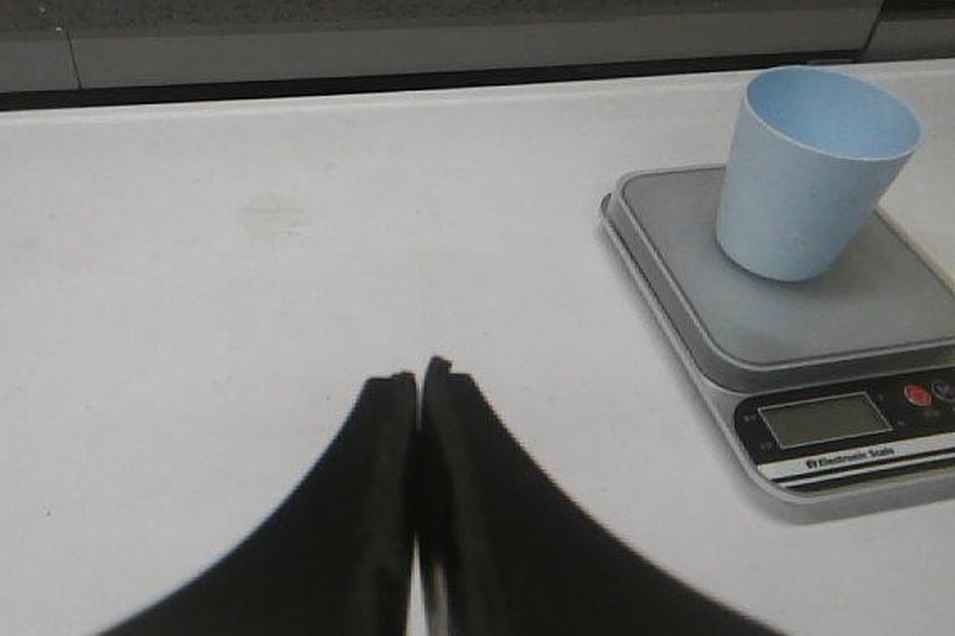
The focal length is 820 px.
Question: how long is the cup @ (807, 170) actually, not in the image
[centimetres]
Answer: 10.1 centimetres

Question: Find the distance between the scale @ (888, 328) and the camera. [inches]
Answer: 15.3 inches

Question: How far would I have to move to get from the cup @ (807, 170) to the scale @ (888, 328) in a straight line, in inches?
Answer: 3.7 inches

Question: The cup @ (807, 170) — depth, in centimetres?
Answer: 35.4 centimetres

